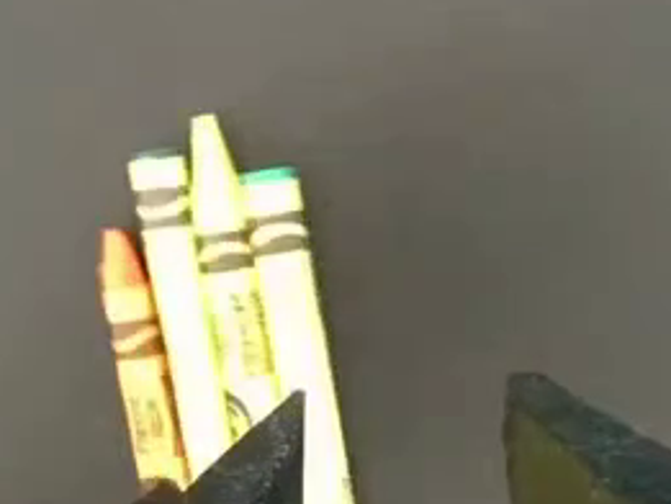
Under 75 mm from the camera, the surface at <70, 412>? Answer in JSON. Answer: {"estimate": false}
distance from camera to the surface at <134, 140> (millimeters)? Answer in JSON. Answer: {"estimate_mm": 137}
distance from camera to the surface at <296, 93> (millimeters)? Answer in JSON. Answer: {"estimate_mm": 136}
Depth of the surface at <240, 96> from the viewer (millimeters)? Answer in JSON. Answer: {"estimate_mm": 136}
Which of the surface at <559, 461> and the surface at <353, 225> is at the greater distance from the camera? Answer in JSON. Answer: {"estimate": "surface at <353, 225>"}
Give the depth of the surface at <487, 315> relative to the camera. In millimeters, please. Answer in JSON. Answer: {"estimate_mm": 139}
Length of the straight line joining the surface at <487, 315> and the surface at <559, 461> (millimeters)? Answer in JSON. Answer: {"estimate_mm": 58}
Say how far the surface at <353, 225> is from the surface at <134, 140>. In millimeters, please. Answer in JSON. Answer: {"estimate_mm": 39}
